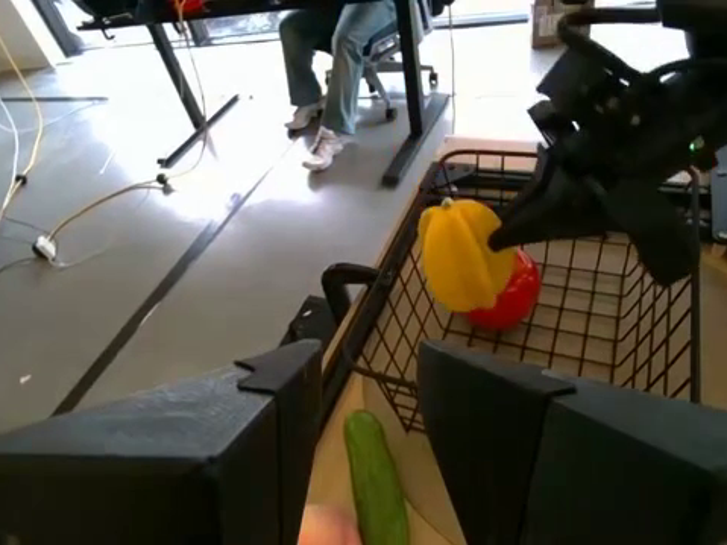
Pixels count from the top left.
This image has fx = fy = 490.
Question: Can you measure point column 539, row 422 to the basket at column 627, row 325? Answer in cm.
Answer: ~47.6 cm

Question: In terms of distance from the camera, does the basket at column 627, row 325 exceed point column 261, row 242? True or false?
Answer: false

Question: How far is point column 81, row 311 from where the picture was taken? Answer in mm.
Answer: ~1917 mm

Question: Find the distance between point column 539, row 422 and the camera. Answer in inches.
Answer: ~2.7 in

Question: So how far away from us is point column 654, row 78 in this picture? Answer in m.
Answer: ~0.302 m

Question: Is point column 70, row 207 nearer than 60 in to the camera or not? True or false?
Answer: false

